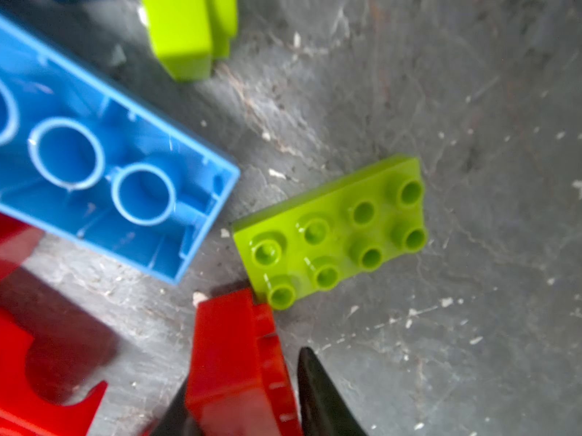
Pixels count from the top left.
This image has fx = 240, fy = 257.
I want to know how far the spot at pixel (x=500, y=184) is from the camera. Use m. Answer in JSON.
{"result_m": 0.110}
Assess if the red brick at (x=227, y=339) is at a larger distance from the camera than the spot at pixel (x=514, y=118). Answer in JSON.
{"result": false}
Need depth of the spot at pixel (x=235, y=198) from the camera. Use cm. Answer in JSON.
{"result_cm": 8.0}
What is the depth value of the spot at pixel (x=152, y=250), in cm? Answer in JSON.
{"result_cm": 6.1}
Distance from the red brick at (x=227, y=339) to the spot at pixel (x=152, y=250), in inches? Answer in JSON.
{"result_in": 1.3}
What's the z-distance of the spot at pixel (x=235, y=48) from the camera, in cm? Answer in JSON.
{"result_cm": 6.6}
